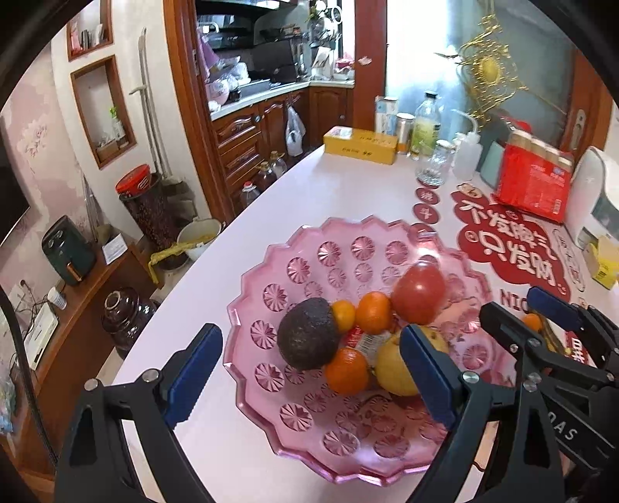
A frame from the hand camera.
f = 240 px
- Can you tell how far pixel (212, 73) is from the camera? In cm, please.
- Close to 106.6 centimetres.
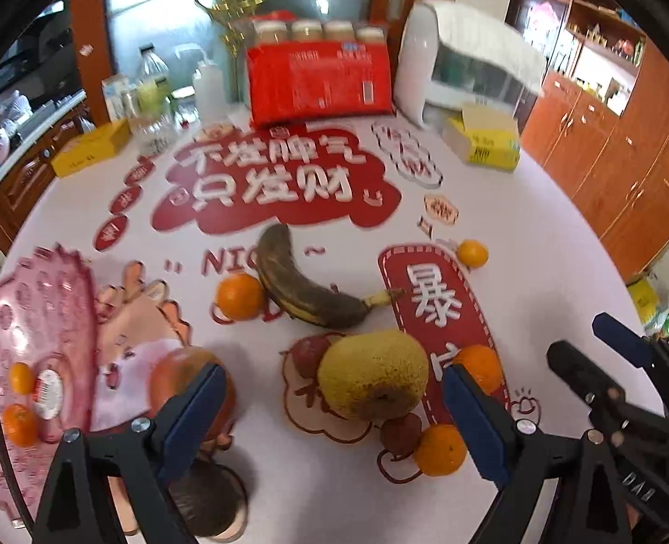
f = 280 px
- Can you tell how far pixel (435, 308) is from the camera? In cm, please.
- Close to 25.8 centimetres.
